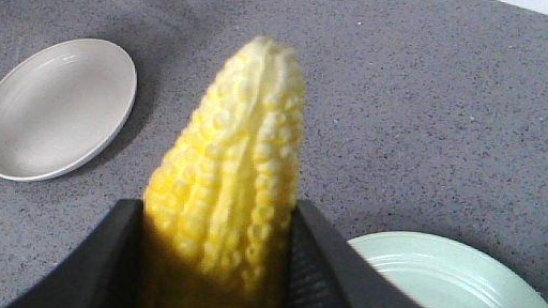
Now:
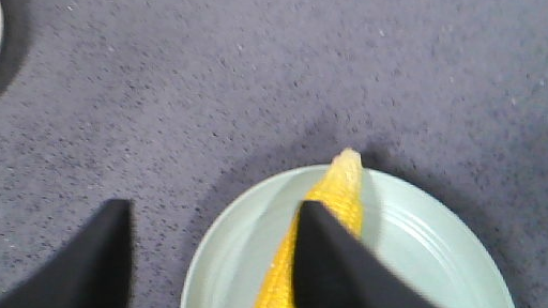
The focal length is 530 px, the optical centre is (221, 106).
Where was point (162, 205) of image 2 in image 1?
hidden
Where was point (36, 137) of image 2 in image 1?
hidden
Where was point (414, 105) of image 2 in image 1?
[501, 186]
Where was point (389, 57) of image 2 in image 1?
[478, 140]
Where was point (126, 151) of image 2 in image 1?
hidden
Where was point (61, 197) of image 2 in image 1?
hidden
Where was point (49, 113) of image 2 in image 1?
hidden
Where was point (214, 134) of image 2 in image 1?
[306, 195]
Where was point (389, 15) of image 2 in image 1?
[479, 103]
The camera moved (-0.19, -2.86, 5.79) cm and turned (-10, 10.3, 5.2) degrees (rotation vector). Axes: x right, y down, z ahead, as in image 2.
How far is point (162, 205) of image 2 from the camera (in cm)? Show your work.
In image 1: hidden, so can't triangulate
Depth ≈ 37.7 cm
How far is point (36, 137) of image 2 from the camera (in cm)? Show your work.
In image 1: hidden, so can't triangulate
Depth ≈ 42.1 cm
